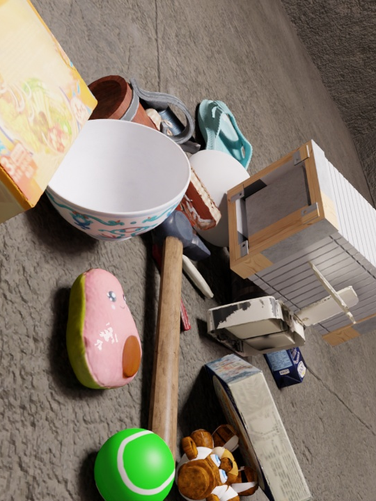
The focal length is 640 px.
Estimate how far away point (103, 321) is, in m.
0.537
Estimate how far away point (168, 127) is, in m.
0.883
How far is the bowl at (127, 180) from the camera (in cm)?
62.7
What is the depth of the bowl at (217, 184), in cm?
94.6
